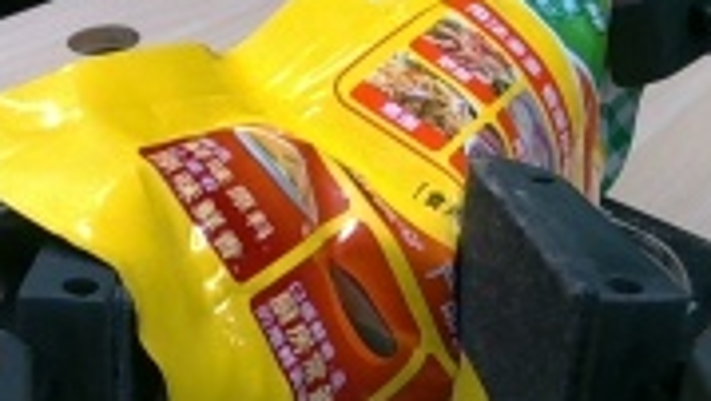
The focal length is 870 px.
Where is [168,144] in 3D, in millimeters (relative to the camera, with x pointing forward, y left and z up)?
(94, 21, 6)

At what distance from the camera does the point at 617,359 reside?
0.246ft

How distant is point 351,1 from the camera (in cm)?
14.5

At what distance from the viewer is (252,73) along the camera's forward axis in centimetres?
11.8

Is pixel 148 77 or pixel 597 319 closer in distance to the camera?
pixel 597 319

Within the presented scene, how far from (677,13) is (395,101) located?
11.0cm

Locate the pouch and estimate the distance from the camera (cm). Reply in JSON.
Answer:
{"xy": [351, 204], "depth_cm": 10.5}

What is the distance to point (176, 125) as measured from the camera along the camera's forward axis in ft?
0.320

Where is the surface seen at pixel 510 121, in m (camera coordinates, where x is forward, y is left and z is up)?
(0.150, -0.026, 0.013)

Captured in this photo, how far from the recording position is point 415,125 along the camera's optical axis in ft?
0.438

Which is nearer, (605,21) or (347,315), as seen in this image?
(347,315)

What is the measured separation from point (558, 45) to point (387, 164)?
0.064m

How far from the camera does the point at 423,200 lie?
11.6cm

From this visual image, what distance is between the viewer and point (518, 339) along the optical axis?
0.291 feet

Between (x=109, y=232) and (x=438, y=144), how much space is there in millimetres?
64

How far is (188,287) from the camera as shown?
8.8 cm

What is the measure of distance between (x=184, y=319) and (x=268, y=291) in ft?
0.036
